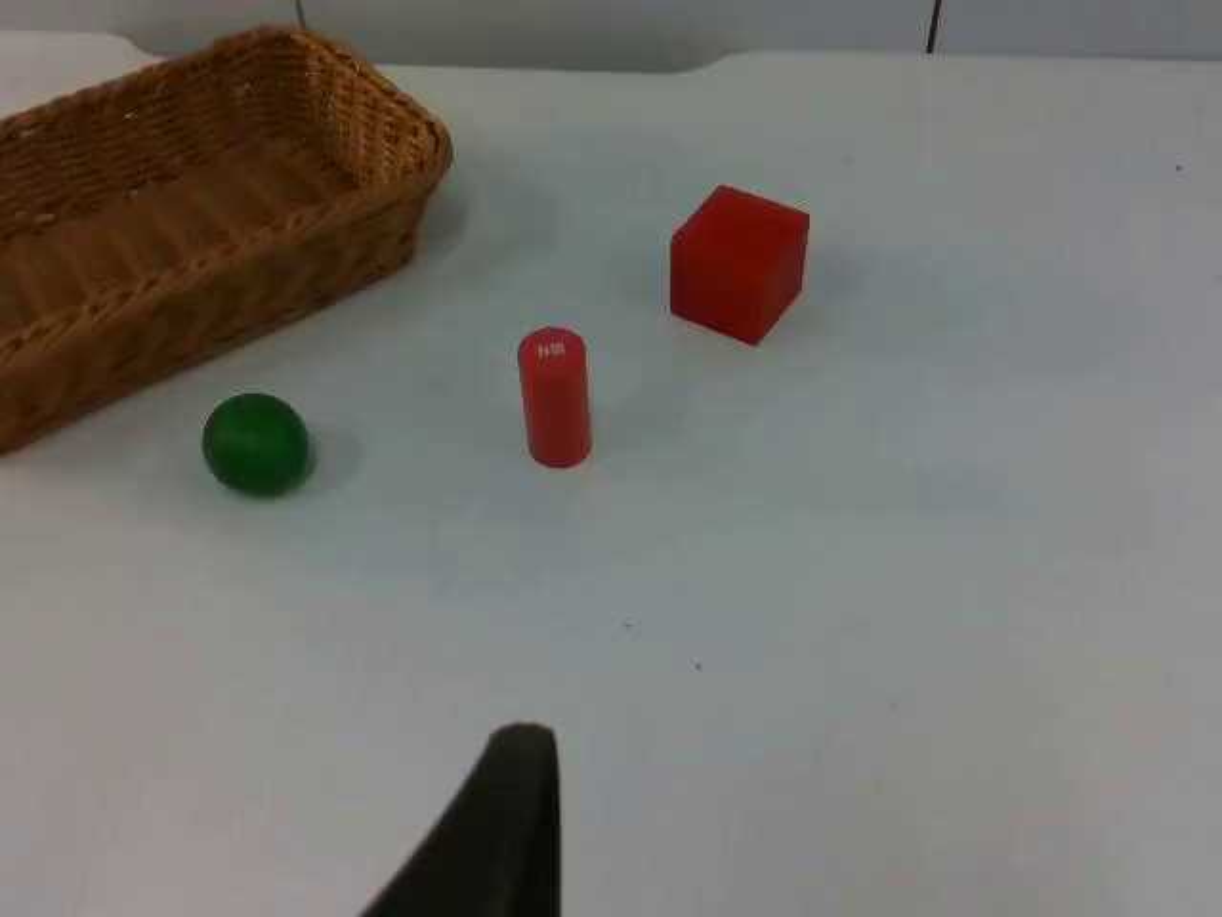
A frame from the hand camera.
- In the image, which direction should the red cylinder located at (548,354) be nudged to increase its distance from the green ball, left or right?
= right
- Knock the green ball into the red cylinder located at (548,354): which way does the red cylinder located at (548,354) go on camera, left or right?
= right
- Were the photo reflected across its vertical midline, where would the basket located at (201,199) end up, left or right?
= right
